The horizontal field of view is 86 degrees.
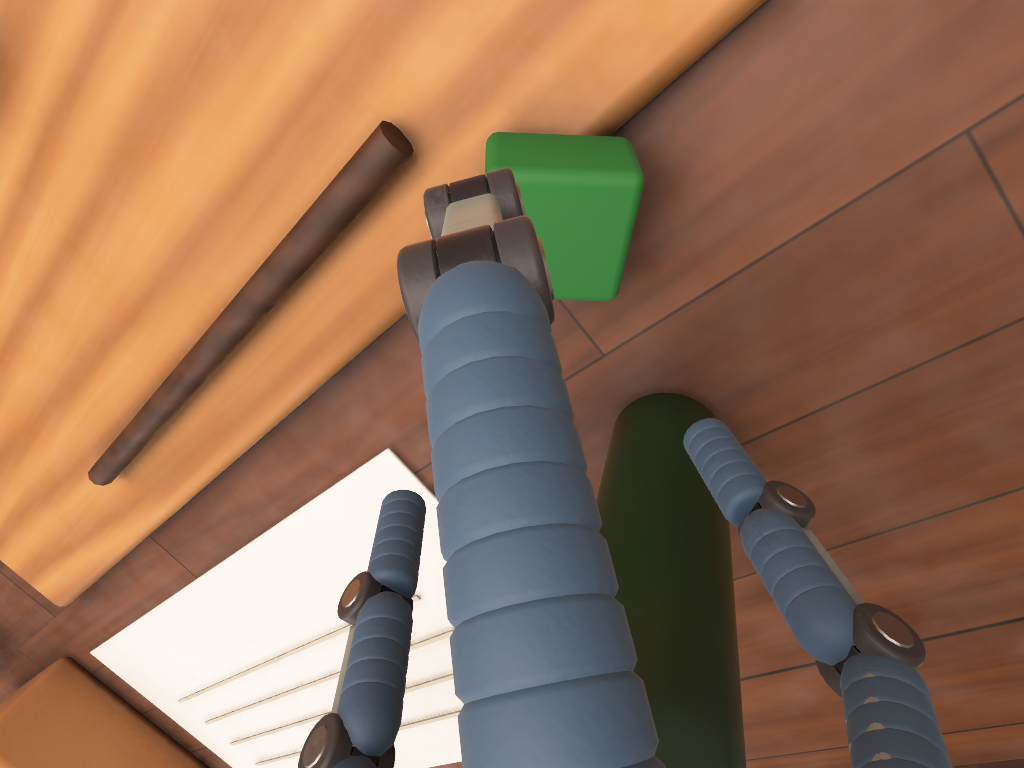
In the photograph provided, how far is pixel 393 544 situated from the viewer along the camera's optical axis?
173 mm

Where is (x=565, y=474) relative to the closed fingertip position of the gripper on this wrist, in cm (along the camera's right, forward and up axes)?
(-0.2, -12.5, -0.1)

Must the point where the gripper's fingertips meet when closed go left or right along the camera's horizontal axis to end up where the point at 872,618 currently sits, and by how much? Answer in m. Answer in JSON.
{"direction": "right", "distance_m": 0.072}

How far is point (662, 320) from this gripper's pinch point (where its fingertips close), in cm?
18.1

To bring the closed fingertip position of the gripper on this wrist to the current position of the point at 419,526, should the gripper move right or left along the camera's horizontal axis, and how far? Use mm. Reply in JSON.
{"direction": "left", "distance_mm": 38}

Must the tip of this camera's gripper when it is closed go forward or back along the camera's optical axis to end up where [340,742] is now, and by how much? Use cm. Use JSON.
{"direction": "back", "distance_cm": 5.0}

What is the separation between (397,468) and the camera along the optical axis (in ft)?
1.466

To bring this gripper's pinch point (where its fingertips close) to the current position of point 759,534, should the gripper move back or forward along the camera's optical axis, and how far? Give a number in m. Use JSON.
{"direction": "back", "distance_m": 0.029}

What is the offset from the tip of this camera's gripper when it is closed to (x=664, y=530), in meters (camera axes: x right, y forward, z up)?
(0.060, 0.067, -0.057)

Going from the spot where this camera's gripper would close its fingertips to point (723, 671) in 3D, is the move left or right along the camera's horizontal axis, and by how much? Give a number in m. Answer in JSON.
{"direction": "right", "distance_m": 0.068}

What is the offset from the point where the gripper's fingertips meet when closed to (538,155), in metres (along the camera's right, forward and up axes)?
(0.005, 0.075, 0.110)

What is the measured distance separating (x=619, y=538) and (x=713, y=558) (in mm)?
40

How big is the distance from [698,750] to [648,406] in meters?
0.196

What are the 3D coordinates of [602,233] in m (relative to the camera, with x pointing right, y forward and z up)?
(0.043, 0.262, 0.071)

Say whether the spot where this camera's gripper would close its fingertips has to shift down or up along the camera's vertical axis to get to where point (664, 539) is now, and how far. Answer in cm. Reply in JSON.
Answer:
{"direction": "down", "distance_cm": 6.0}

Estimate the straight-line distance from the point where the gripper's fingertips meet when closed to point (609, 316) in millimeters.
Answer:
178

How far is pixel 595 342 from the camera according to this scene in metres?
0.349

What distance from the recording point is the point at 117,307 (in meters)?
0.420

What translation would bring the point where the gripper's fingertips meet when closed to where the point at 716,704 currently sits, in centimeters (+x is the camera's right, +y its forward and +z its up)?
(6.1, 0.8, -9.9)
